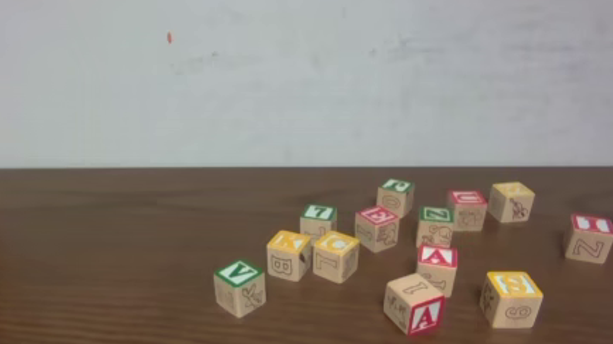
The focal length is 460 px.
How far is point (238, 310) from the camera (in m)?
0.360
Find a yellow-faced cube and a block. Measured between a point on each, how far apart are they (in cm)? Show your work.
Yellow-faced cube: pixel (337, 247), depth ≈ 38.7 cm
Block: pixel (412, 300), depth ≈ 32.3 cm
Difference in the image plane ≈ 5.5 cm
Depth difference = 38.7 - 32.3 = 6.4 cm
Straight-line distance = √(difference in the image plane² + depth difference²) = √(5.5² + 6.4²) = 8.4 cm
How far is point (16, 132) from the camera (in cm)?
64.9
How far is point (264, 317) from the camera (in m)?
0.363
